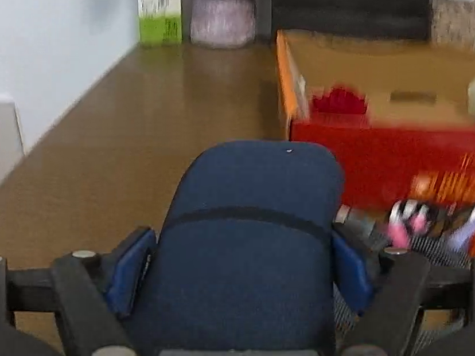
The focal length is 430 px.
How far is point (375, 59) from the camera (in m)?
0.46
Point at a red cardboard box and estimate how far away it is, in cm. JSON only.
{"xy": [446, 156], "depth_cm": 24.8}
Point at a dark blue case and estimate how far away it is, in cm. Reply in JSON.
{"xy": [250, 231], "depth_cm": 13.0}
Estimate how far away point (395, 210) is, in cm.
26.0
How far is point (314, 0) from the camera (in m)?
0.65
